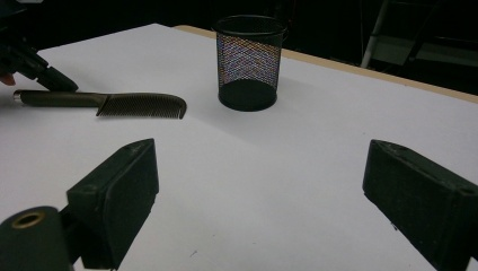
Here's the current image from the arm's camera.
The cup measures 74mm across.
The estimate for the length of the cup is 127mm.
